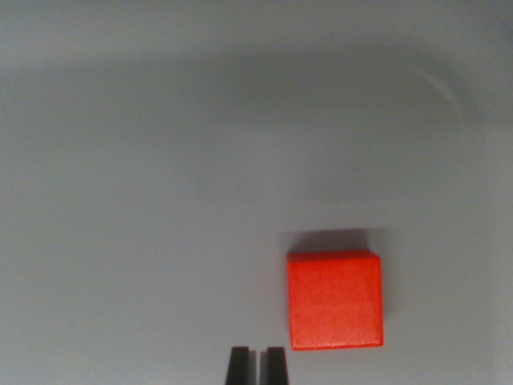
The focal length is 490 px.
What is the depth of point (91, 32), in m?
0.25
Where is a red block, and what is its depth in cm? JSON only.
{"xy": [335, 308], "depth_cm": 23.9}
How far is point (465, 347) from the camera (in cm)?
26.2
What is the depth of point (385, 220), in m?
0.26
